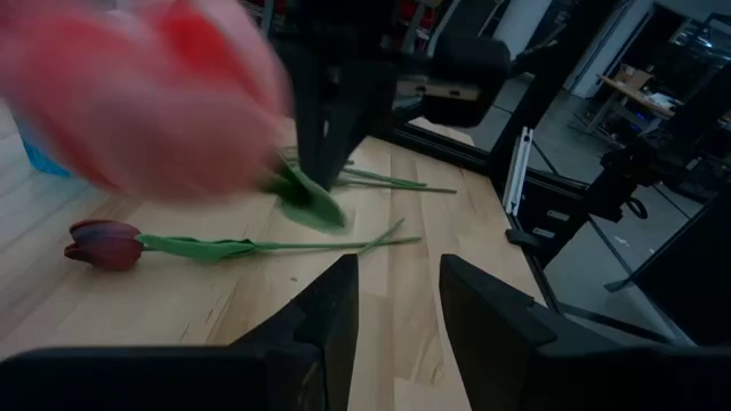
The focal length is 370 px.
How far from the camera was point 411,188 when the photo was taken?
548 mm

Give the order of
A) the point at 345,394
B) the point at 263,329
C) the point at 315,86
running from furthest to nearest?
the point at 315,86 > the point at 345,394 > the point at 263,329

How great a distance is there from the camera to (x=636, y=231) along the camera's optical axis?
3.103 m

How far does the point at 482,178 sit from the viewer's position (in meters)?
0.668

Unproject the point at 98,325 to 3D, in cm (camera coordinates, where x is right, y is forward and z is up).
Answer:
(-18.4, 25.0, -8.0)

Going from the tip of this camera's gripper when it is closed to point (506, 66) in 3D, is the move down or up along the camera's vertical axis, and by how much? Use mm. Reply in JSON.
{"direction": "up", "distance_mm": 94}

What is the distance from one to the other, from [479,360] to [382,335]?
0.258 m

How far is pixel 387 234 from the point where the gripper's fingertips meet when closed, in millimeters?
333

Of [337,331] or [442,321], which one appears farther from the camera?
[442,321]

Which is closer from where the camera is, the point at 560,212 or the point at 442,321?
the point at 442,321

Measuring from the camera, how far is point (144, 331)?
0.257 meters

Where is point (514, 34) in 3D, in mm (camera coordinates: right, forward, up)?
(1999, 4997, 2371)

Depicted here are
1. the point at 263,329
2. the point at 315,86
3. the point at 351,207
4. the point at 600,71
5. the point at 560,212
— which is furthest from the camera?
the point at 600,71

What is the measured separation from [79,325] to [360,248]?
0.814 ft

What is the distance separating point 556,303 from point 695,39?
6025mm

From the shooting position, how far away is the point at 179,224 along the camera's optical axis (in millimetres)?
345

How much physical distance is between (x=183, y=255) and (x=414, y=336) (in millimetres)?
212

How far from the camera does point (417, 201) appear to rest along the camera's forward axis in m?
0.527

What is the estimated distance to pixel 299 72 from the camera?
201 mm

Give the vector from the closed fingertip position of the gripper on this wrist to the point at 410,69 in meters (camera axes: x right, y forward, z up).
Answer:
(0.014, 0.099, 0.098)

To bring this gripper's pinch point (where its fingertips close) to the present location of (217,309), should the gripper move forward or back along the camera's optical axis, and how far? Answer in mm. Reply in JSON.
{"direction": "forward", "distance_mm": 180}

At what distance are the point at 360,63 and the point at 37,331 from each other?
10.37 inches

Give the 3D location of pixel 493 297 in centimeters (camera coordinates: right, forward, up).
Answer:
(2.6, 7.7, -1.8)

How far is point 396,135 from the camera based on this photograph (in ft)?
2.128

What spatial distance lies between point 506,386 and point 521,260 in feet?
1.542

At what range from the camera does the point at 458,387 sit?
0.309 m

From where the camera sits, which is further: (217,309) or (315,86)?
(217,309)
